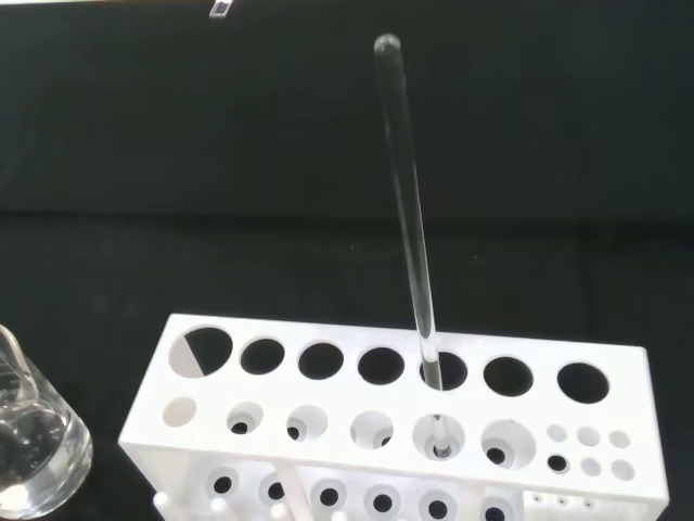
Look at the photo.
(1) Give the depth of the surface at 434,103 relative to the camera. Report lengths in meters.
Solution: Its depth is about 0.571 meters.
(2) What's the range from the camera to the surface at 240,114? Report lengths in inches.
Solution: 23.1 inches.
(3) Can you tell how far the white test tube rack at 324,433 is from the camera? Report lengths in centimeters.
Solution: About 28.5 centimeters from the camera.
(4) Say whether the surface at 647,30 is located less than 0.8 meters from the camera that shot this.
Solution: yes
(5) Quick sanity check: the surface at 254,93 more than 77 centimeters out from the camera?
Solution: no
